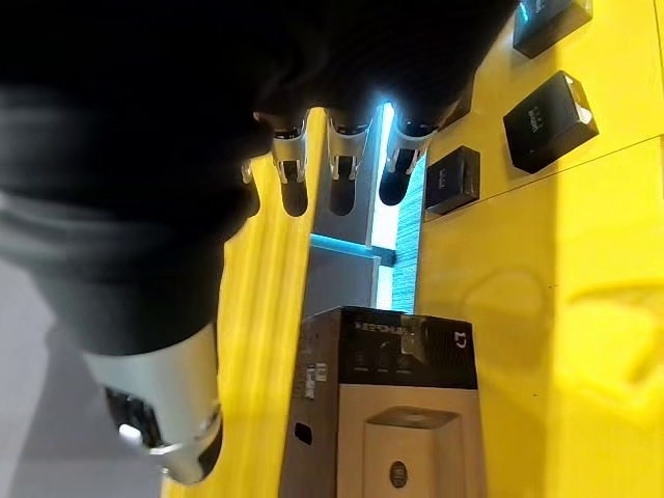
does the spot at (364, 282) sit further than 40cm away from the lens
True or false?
true
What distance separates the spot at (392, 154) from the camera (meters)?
0.132
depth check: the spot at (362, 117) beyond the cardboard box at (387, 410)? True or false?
false
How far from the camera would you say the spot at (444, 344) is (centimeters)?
51.2
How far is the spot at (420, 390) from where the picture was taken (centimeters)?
47.3
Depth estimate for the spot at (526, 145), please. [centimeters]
48.5
